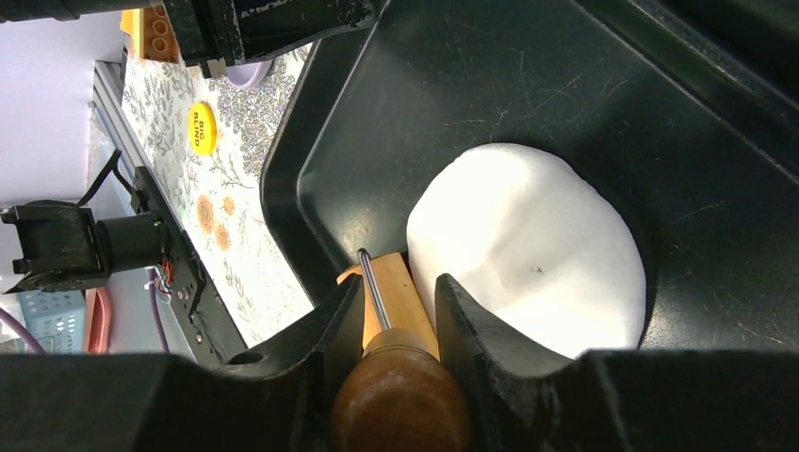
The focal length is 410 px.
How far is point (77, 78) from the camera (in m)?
0.598
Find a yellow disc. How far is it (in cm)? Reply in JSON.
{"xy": [201, 115], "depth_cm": 38.8}
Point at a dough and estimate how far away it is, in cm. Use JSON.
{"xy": [514, 228], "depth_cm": 18.1}
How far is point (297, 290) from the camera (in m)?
0.333
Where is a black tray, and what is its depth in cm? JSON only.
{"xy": [586, 79], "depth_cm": 16.5}
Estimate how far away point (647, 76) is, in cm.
15.1
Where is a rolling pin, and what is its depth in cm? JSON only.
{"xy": [400, 409], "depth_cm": 7.4}
